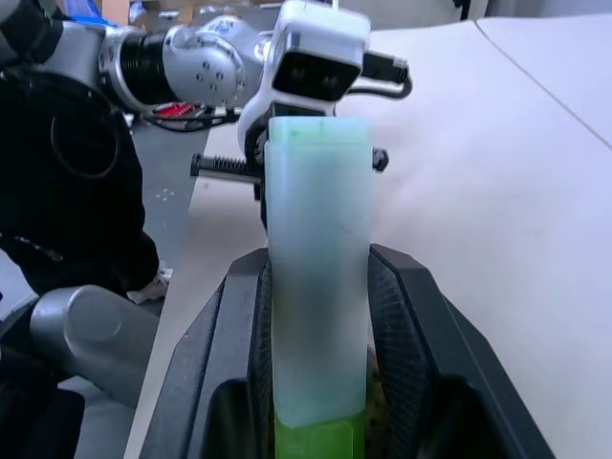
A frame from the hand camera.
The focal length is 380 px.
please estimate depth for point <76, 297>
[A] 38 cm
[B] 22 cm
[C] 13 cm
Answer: A
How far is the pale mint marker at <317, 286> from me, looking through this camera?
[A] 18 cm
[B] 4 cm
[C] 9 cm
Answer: C
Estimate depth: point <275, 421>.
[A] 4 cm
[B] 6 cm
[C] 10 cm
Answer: C
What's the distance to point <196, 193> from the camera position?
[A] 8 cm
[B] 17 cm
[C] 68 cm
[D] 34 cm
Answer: D
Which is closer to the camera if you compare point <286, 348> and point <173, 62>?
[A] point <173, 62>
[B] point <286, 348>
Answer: B
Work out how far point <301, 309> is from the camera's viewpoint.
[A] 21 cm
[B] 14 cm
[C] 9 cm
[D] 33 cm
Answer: C
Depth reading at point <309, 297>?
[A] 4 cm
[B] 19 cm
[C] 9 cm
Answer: C
